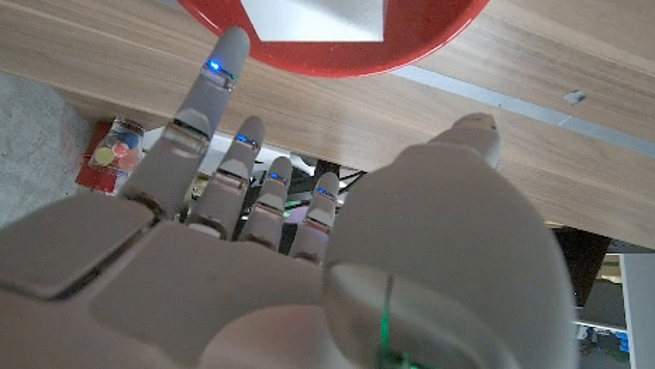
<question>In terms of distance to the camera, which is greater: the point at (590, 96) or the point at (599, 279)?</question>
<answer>the point at (599, 279)</answer>
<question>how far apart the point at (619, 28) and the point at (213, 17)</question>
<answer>~25.6 cm</answer>
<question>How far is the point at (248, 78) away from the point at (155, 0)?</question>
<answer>~10.6 cm</answer>
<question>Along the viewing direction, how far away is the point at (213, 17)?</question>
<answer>~17.6 cm</answer>
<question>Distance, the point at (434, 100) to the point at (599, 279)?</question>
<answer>~206.3 cm</answer>
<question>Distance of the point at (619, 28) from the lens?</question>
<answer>~20.6 cm</answer>
